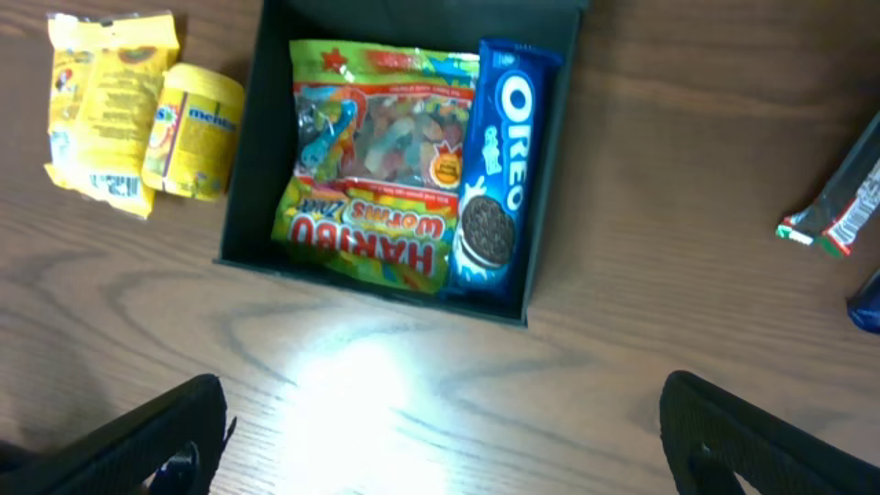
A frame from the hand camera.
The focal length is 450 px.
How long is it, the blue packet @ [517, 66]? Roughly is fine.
16 cm.

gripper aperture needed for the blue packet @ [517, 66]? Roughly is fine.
5 cm.

